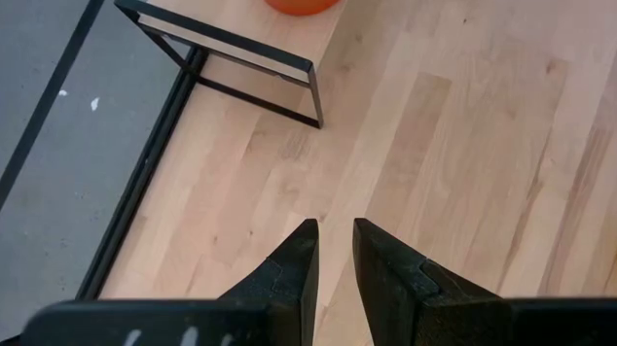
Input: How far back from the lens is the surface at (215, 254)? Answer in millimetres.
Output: Approx. 433 millimetres
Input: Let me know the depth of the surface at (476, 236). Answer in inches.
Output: Approx. 16.1 inches
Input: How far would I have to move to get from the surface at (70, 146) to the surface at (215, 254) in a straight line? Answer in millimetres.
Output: Approx. 1344 millimetres
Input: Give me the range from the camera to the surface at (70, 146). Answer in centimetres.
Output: Approx. 138.5 centimetres
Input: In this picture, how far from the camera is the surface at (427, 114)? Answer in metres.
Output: Approx. 0.437 metres
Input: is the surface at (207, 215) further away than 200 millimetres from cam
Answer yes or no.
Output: Yes
